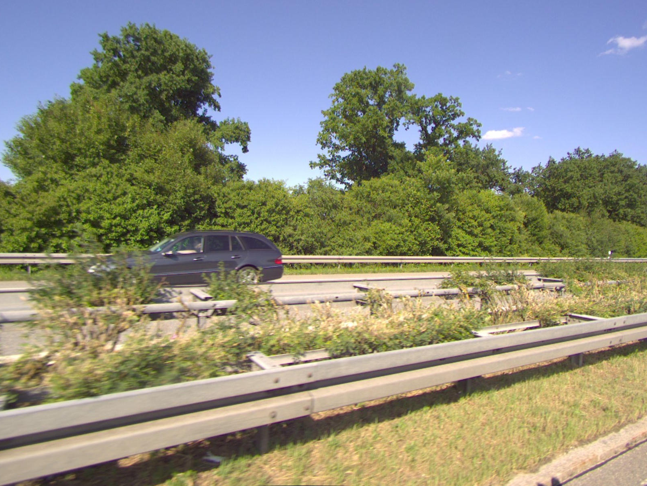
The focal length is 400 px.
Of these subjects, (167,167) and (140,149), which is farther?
(140,149)

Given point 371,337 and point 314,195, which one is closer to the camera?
point 371,337

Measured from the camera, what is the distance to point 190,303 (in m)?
3.37

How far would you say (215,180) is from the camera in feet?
67.1

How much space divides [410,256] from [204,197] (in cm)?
1096

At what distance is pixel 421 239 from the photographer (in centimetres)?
2535

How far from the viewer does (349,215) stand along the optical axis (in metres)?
24.1

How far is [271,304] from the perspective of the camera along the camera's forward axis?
11.6ft

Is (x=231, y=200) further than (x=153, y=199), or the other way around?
(x=231, y=200)

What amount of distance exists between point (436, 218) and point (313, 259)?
17.1m

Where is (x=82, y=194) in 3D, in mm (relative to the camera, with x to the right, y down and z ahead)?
(-9540, -1855, 15347)

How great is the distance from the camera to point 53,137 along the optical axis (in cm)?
1763

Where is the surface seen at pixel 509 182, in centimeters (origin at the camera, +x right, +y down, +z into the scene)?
(2209, -689, 4865)

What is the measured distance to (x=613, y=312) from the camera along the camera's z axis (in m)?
4.45

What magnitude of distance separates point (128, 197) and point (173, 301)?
13819 millimetres

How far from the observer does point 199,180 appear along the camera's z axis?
17.1 metres

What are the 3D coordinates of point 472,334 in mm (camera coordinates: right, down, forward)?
(1201, 710, 3272)

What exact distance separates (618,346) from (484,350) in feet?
10.9

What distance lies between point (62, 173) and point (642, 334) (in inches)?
732

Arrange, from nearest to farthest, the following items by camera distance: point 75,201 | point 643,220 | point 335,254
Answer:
point 335,254 → point 75,201 → point 643,220

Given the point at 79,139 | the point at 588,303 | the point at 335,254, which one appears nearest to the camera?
the point at 588,303

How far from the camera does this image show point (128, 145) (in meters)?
18.9

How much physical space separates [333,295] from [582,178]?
204 feet
